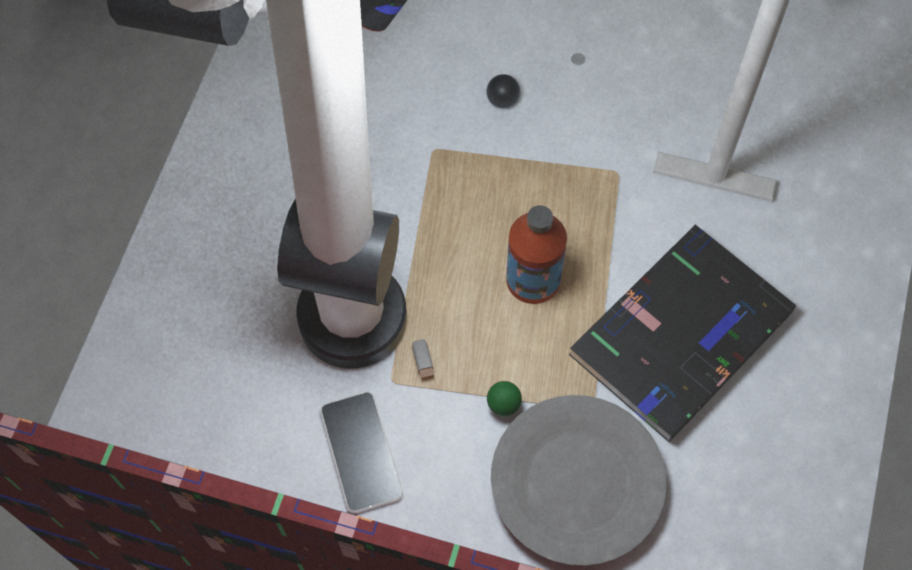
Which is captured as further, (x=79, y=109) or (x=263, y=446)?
(x=79, y=109)

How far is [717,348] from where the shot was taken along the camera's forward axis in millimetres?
1581

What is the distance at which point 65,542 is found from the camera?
1.642 metres

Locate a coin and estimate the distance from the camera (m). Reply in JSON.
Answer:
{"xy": [578, 59], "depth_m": 1.791}

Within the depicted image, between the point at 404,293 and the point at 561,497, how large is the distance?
33.0cm

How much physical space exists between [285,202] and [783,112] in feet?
2.249

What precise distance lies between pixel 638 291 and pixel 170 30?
68.0 cm

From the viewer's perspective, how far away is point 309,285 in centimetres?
142.6

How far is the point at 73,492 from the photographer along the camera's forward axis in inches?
51.88

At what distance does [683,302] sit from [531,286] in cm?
19.4

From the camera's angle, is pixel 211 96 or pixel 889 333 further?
pixel 211 96

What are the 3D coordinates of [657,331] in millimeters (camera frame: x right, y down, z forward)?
(249, 58, 1592)

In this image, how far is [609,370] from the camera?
1.570 m

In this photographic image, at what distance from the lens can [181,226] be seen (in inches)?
66.42

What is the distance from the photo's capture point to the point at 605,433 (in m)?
1.554

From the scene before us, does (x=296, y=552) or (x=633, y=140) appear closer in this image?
(x=296, y=552)

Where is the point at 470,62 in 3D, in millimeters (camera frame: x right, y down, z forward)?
(20, -310, 1793)

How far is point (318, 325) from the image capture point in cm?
158.5

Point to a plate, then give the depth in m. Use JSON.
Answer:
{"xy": [578, 479], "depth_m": 1.534}
